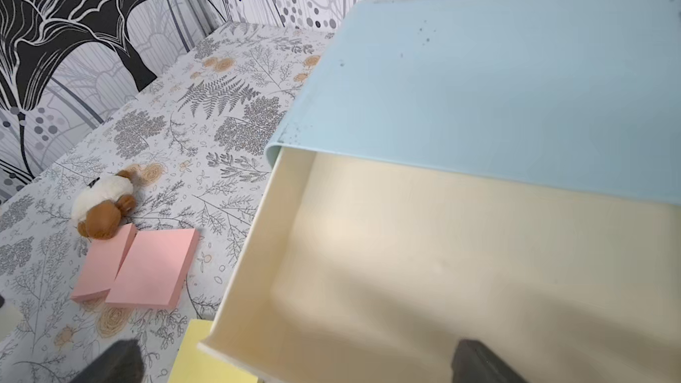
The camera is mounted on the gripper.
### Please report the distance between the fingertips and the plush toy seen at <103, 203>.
Close to 15.1 inches.

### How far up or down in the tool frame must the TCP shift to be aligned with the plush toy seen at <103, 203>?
Move the gripper 5.0 inches down.

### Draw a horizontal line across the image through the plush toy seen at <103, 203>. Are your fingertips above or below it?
In the image, the fingertips are below the plush toy seen at <103, 203>.

